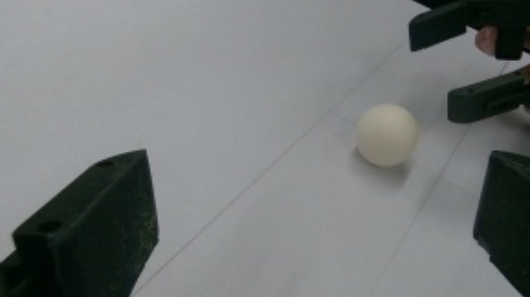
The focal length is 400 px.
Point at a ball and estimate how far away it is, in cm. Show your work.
Location: (387, 134)
Edge pixels: (380, 165), (392, 105)
Apparent size = sqrt((392 - 380)**2 + (165 - 105)**2) = 61 px
Actual size ~ 3.8 cm
Distance from the camera = focal length * actual size / apparent size = 400 * 3.8 / 61 = 24.9 cm
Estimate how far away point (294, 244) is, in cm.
22.1
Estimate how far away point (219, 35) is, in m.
0.331
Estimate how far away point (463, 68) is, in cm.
38.4
